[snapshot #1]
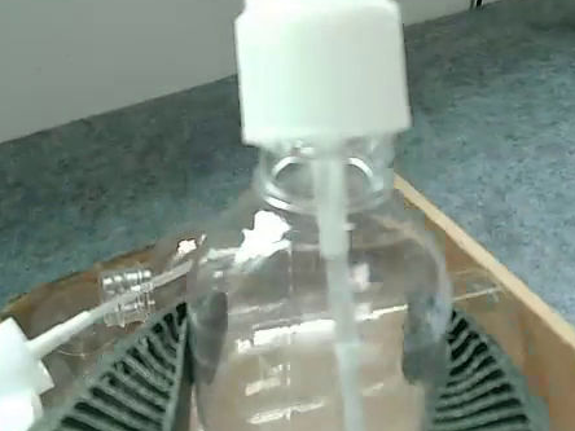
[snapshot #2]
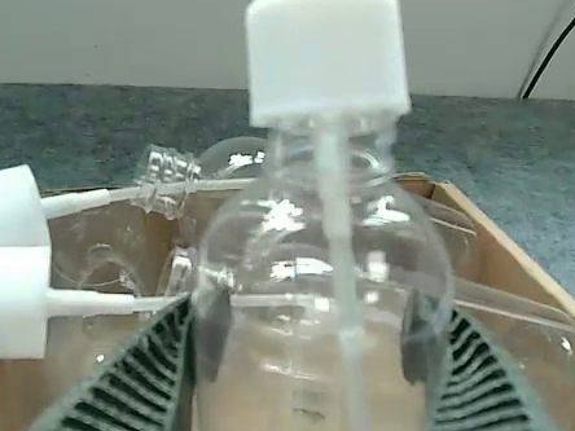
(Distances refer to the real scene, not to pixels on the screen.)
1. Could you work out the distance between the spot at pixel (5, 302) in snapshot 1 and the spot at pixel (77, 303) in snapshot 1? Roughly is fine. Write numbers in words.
Ninety-seven millimetres
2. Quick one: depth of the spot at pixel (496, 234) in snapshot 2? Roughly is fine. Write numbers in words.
One hundred ninety-three millimetres
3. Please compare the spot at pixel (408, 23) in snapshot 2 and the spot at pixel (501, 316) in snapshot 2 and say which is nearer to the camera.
The spot at pixel (501, 316) in snapshot 2
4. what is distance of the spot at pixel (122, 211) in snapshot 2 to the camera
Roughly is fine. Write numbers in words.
One hundred fifty-nine millimetres
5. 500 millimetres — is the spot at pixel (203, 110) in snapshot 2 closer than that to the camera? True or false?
True
